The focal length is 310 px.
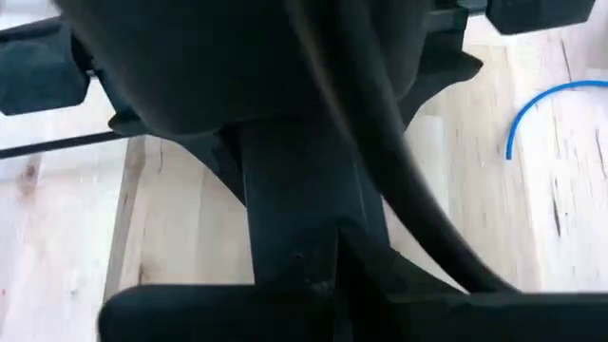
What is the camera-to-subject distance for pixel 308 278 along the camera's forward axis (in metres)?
0.061

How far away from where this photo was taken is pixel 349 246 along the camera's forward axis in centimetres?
8.1

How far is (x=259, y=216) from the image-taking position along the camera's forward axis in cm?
10.2

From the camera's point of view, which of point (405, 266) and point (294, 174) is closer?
point (405, 266)

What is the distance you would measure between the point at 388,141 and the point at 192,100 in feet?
0.138

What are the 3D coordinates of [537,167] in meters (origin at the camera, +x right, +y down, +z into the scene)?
(0.128, -0.003, 0.168)

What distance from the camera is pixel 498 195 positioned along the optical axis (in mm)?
165

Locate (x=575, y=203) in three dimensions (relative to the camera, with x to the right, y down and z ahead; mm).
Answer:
(144, 17, 162)

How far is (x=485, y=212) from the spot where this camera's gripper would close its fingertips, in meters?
0.101

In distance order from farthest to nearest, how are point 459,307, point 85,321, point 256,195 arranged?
point 85,321
point 256,195
point 459,307

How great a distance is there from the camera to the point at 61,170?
0.166 meters

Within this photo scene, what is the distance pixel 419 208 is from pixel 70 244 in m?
0.174

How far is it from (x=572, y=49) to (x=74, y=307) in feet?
1.003

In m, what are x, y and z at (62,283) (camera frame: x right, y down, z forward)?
(-0.122, 0.056, 0.153)

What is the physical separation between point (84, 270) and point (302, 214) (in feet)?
0.418

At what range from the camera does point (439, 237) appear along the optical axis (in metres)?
0.070

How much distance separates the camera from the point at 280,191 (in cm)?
10.4

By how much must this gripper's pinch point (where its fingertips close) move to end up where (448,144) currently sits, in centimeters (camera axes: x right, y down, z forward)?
(6.9, -3.4, 6.1)

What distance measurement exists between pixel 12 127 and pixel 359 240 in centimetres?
20.5

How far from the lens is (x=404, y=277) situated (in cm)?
6.3

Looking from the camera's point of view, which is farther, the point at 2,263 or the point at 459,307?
the point at 2,263

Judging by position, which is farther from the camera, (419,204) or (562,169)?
(562,169)

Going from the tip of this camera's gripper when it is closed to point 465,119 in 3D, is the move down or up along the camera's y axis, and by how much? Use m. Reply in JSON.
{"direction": "up", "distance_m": 0.049}

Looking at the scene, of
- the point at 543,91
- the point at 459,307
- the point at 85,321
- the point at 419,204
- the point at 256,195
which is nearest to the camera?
the point at 459,307

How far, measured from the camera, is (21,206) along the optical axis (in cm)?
16.2

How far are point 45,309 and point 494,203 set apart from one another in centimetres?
23.6

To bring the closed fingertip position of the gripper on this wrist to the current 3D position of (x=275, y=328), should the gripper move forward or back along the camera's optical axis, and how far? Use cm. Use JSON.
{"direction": "back", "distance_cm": 7.4}
